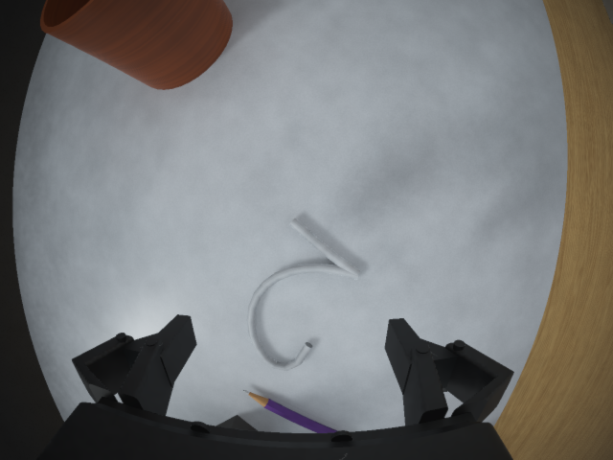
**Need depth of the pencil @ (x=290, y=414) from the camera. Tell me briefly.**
Depth: 0.167 m.

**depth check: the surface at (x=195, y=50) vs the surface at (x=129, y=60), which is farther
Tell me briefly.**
The surface at (x=195, y=50) is more distant.

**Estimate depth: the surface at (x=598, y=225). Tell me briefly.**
Close to 0.797 m.

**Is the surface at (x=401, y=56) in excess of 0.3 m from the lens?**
No

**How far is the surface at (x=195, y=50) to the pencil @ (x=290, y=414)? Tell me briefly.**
Roughly 0.250 m in a straight line.

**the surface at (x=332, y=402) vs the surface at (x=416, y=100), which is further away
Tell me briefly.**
I'd go with the surface at (x=332, y=402).

